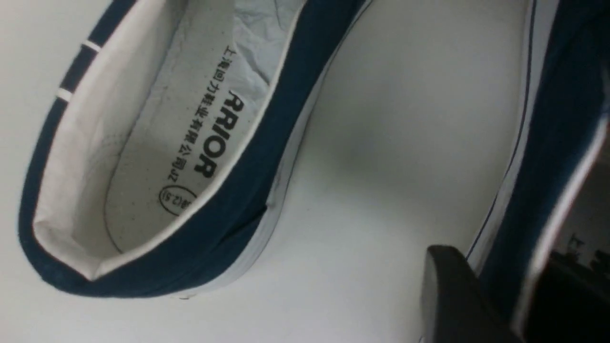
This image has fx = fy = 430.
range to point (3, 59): 22.0 centimetres
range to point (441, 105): 18.6 centimetres
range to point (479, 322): 7.9 centimetres
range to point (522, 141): 18.0 centimetres
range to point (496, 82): 18.4 centimetres
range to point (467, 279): 9.5 centimetres
